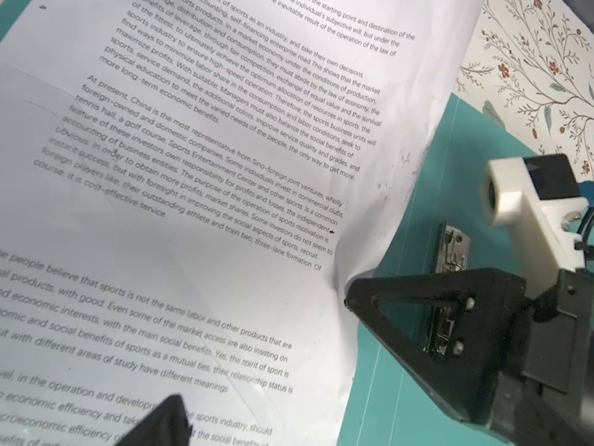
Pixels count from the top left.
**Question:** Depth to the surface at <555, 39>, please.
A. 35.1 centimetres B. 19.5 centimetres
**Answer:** A. 35.1 centimetres

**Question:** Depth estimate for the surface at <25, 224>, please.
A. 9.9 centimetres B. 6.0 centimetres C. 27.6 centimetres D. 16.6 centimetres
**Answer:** D. 16.6 centimetres

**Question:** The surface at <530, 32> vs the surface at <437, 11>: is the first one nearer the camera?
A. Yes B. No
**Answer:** B. No

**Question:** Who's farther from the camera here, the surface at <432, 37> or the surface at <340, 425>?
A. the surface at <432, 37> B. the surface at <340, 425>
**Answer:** A. the surface at <432, 37>

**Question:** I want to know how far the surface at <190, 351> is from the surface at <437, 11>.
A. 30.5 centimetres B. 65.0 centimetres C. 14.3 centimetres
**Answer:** A. 30.5 centimetres

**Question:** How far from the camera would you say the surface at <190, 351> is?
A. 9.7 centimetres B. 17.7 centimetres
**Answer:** B. 17.7 centimetres

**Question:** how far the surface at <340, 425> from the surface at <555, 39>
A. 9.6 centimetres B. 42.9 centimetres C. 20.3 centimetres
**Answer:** B. 42.9 centimetres

